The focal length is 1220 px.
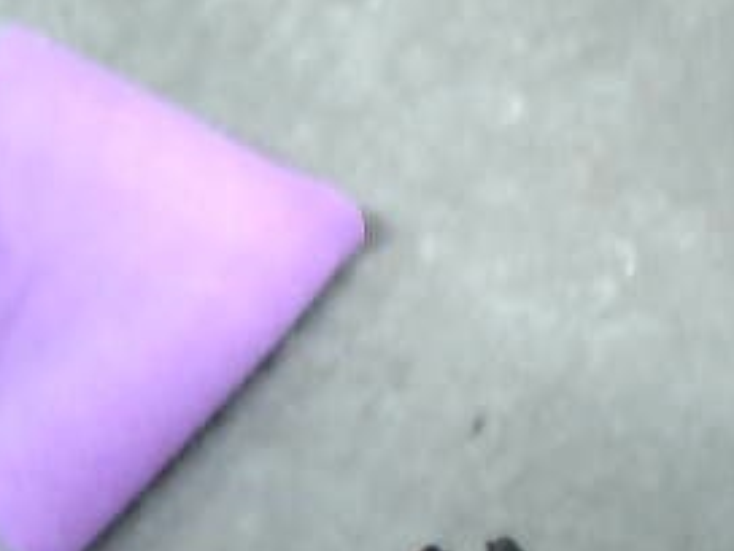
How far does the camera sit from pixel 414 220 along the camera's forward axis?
0.330 m

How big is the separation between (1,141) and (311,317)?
10.1 cm

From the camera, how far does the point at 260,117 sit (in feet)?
1.204

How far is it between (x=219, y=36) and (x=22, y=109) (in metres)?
0.075

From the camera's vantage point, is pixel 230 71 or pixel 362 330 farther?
pixel 230 71

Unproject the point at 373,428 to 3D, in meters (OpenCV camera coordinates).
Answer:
(0.002, 0.037, 0.293)

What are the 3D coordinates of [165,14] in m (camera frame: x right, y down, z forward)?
(-0.065, -0.085, 0.406)

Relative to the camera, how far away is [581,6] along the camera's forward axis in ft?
1.201

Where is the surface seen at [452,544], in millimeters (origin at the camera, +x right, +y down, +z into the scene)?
(19, 60, 270)

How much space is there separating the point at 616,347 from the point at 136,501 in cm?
12.1

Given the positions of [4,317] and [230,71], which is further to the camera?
[230,71]

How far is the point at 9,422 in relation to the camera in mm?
306

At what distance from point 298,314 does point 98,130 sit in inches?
3.05

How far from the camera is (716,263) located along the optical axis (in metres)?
0.299

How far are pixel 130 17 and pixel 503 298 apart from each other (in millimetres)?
176

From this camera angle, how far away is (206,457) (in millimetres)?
299

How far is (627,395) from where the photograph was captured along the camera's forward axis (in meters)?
0.283

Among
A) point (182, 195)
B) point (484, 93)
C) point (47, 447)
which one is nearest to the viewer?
point (47, 447)

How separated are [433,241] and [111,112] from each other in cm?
9.3

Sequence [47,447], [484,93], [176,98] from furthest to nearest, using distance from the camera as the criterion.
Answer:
[176,98]
[484,93]
[47,447]

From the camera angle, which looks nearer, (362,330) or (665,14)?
(362,330)

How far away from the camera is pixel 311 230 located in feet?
1.007

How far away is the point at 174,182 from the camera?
0.323m
